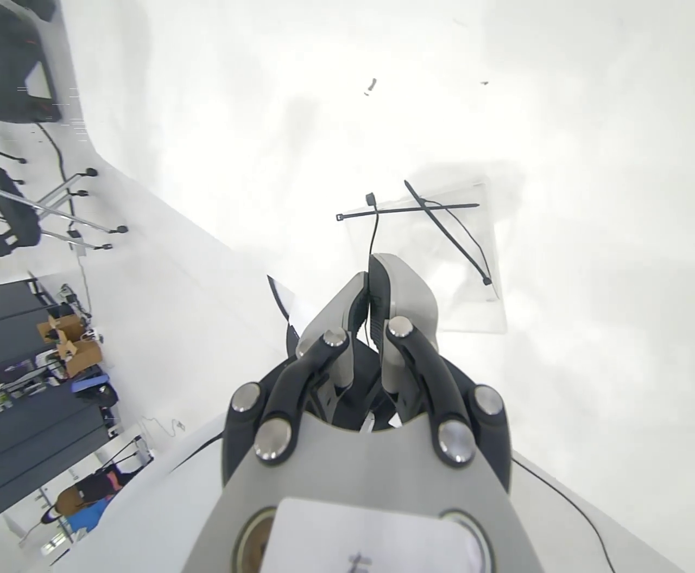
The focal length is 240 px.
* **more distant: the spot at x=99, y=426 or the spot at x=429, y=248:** The spot at x=99, y=426
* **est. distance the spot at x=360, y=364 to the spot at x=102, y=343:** 424.4cm
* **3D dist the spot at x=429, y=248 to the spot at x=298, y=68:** 18.2cm
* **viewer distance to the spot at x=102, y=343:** 310.5cm
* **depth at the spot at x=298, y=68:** 19.8cm
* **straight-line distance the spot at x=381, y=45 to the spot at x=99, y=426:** 533.2cm
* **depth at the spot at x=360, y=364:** 64.7cm
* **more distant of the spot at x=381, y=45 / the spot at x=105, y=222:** The spot at x=105, y=222
